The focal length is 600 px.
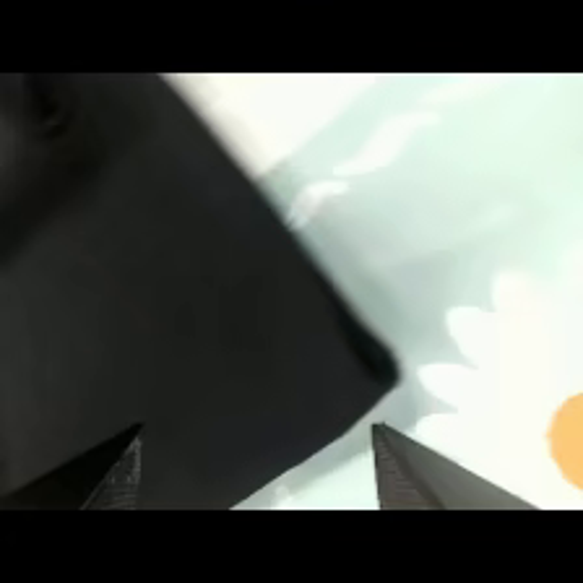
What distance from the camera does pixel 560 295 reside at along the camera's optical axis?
172 mm

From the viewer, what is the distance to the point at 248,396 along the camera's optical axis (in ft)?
0.793

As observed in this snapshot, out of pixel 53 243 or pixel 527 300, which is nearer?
pixel 527 300

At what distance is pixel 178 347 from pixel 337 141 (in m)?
0.104

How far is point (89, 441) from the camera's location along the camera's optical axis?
273 mm

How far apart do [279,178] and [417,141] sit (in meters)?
0.053

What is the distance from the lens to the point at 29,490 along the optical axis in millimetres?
140

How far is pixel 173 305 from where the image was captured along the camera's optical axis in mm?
244

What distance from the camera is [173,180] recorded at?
23.2 cm

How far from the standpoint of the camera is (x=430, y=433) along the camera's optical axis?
214 mm

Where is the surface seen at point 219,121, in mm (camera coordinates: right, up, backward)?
(-12, 75, -220)

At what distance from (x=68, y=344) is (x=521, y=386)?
0.182m

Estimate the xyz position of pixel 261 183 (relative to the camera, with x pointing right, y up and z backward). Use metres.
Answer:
(0.003, 0.052, -0.219)

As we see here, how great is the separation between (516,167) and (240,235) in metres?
0.099

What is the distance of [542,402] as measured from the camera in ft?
0.601

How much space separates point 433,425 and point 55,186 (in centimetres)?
17.7

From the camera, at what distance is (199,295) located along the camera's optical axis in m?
0.239

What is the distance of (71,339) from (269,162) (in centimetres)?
11.7

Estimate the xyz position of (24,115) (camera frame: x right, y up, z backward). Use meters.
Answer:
(-0.093, 0.085, -0.244)
